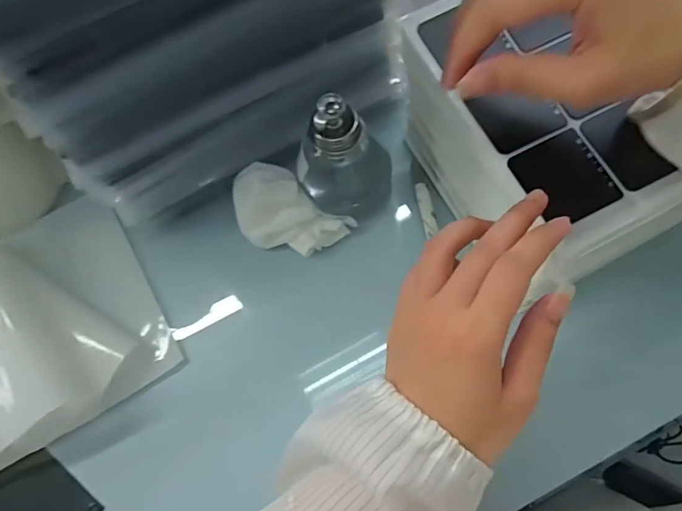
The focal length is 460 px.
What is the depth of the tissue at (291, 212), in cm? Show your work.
Edge pixels: (238, 173), (332, 245)
True size: about 10.2 cm
Size in the image = sqrt((332 - 238)^2 + (245 - 173)^2) = 118 px
Distance = focal length * true size / size in the image = 460 * 10.2 / 118 = 39.8 cm
